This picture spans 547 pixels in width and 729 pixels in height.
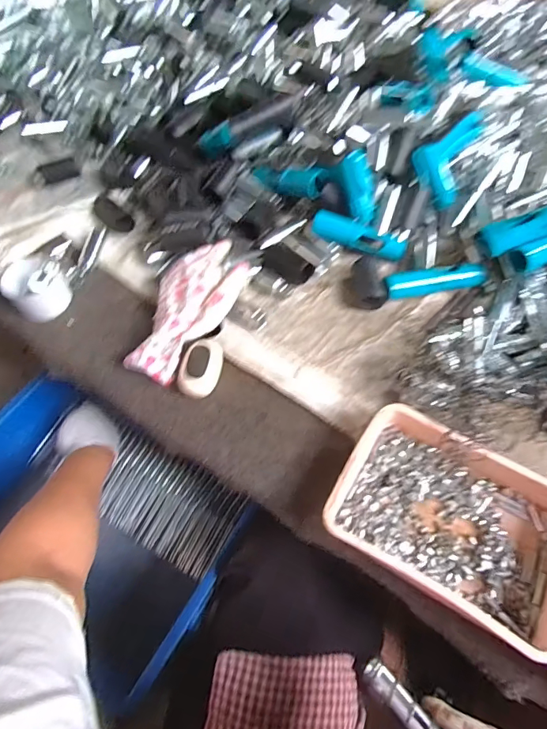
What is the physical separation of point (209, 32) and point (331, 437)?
0.882 meters

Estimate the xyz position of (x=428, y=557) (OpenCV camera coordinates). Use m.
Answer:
(0.138, 0.172, 0.398)

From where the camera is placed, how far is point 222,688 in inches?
18.33

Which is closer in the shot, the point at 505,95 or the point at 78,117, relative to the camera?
the point at 505,95

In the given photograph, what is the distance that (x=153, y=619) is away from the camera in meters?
0.615

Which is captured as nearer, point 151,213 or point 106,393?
point 106,393

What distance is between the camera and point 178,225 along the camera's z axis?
0.565m

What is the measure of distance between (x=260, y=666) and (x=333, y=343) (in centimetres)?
35.7

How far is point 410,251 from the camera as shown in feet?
1.897

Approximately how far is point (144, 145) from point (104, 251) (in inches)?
7.67

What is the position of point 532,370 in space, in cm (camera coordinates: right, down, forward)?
(27.7, 0.6, 47.5)

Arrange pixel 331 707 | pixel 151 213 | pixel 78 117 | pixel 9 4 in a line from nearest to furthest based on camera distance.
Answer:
pixel 331 707, pixel 151 213, pixel 78 117, pixel 9 4

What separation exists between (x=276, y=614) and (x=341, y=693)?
10.7cm

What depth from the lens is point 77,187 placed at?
2.343 ft

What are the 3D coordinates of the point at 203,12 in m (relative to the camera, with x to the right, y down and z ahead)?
(-0.142, -0.715, 0.902)

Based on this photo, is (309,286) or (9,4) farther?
(9,4)

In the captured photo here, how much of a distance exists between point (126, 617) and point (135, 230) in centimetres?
54.7

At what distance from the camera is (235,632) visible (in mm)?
496

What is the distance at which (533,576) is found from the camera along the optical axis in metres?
0.388

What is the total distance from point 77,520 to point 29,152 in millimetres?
623

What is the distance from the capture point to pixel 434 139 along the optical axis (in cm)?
61.4

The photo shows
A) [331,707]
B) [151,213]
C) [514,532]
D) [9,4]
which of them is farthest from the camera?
[9,4]

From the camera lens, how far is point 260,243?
0.606m
